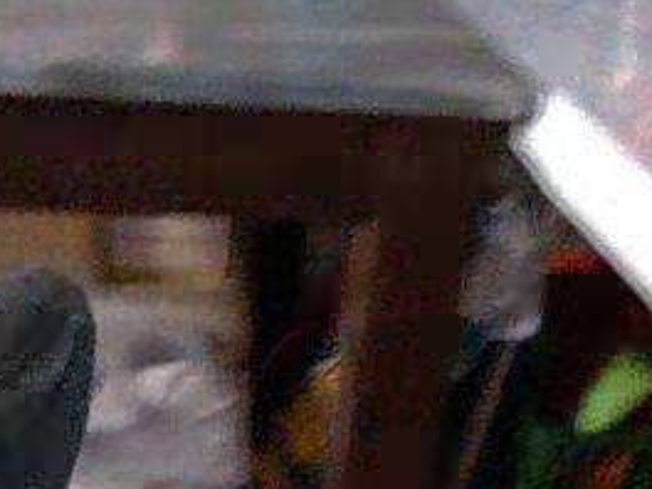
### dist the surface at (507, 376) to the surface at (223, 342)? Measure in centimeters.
Around 31.4 cm, point to point.

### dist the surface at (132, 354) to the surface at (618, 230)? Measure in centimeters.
Around 65.6 cm, point to point.

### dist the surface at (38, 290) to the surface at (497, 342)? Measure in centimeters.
Around 100.7 cm, point to point.

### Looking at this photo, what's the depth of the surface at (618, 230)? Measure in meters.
The surface at (618, 230) sits about 0.443 m away.

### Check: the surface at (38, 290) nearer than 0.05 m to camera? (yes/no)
No.

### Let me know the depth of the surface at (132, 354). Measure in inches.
Roughly 39.4 in from the viewpoint.

